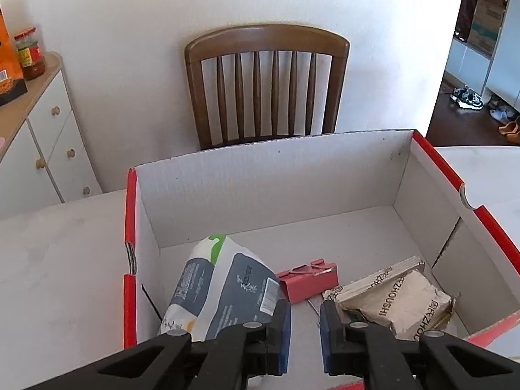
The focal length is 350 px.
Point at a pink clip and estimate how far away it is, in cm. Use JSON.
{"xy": [305, 281], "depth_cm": 30.5}
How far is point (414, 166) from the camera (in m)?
0.348
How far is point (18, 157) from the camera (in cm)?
48.2
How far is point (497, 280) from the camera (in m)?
0.252
